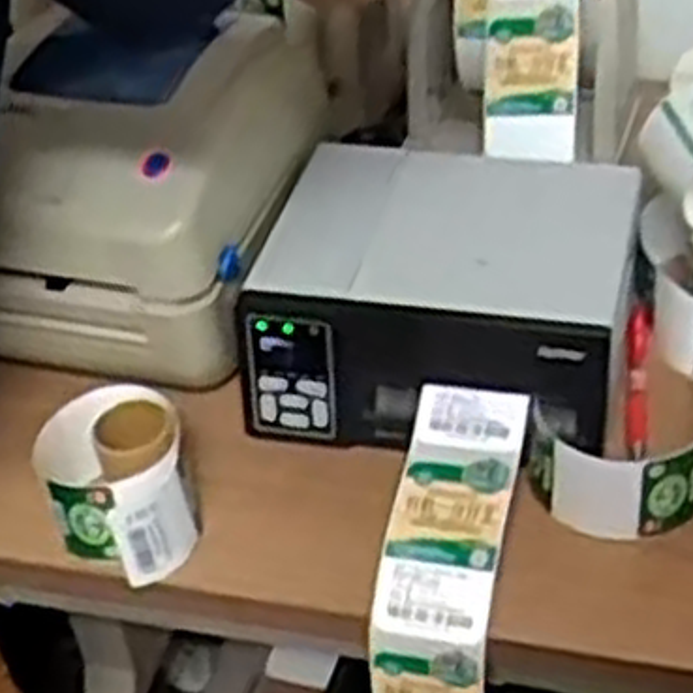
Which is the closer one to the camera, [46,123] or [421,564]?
[421,564]

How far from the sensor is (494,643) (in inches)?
28.25

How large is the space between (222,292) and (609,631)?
1.004ft

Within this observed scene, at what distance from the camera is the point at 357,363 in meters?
0.80

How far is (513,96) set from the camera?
0.88m

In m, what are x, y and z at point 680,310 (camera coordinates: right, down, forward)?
(0.207, -0.022, 0.825)

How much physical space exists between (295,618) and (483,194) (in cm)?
30.2

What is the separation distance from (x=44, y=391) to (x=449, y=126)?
0.37m

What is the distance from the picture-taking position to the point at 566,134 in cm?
89.4

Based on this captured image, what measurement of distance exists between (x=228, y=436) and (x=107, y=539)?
11.0cm

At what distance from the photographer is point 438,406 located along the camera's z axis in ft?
2.58

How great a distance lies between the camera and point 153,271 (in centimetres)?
79.4

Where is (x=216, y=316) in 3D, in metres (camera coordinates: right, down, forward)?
(-0.079, -0.018, 0.829)

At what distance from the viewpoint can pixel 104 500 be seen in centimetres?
75.0

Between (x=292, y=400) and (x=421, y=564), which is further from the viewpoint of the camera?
(x=292, y=400)

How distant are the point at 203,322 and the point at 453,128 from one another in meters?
0.32

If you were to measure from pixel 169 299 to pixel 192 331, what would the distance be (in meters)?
0.03

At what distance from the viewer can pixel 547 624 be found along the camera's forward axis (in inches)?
27.96

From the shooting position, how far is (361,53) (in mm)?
1031

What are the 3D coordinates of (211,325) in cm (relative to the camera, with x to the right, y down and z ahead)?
(-8.2, -1.3, 82.8)
